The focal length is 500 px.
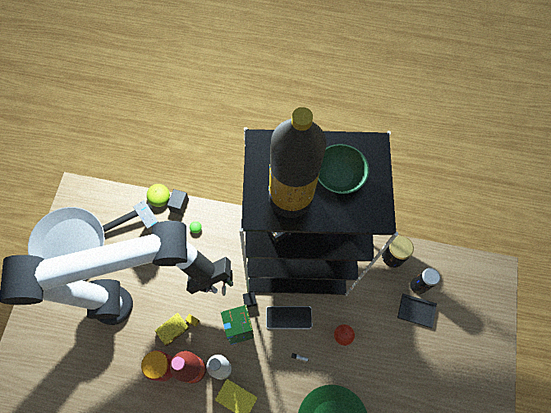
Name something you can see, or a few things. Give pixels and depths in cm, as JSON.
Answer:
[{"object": "bottle", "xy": [218, 367], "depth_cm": 126.2}, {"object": "tray", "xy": [417, 310], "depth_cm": 155.6}, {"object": "sponge", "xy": [172, 329], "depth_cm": 148.9}]

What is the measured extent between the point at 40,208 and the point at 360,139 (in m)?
2.007

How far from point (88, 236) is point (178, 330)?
0.437 meters

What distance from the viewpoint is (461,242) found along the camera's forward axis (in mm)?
2511

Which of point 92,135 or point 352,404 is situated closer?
point 352,404

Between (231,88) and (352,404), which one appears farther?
(231,88)

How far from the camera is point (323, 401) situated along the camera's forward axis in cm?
145.3

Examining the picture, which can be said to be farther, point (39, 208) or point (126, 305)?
point (39, 208)

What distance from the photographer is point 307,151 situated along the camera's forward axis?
757 mm

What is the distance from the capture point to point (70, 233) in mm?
1613

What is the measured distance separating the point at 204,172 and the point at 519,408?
1.841m

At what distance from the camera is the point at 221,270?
1.362m

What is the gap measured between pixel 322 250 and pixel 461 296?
0.640 meters

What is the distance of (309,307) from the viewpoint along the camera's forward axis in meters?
1.545

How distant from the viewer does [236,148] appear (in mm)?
2666

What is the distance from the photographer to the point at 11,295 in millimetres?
1100

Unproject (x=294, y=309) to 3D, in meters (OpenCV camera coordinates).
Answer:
(0.058, 0.316, 1.542)

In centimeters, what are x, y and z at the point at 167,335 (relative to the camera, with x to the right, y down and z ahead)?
(-32.1, 38.4, 148.3)
